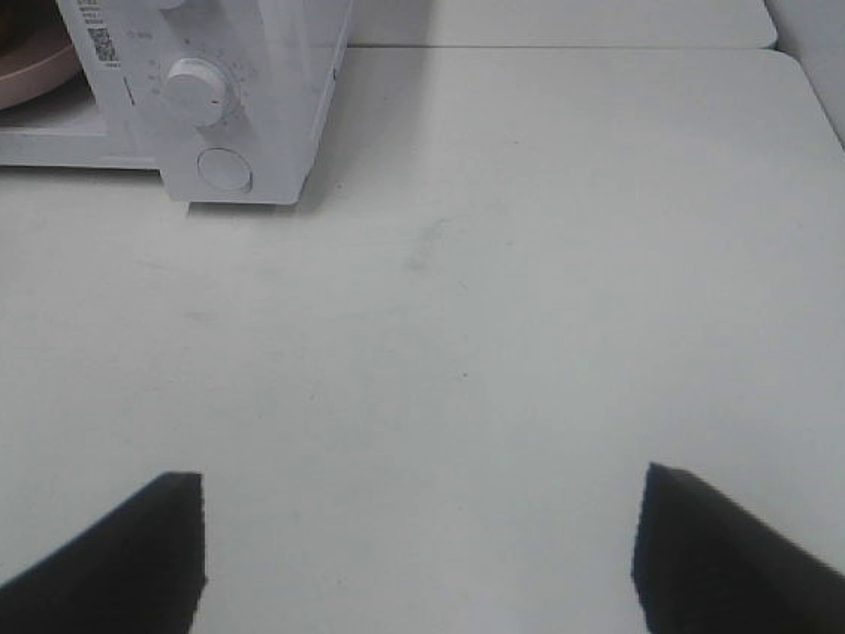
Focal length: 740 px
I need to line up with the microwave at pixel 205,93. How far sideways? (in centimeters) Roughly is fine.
12 cm left to line up with the microwave at pixel 205,93.
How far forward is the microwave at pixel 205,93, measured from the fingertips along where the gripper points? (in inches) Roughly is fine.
14 in or so.
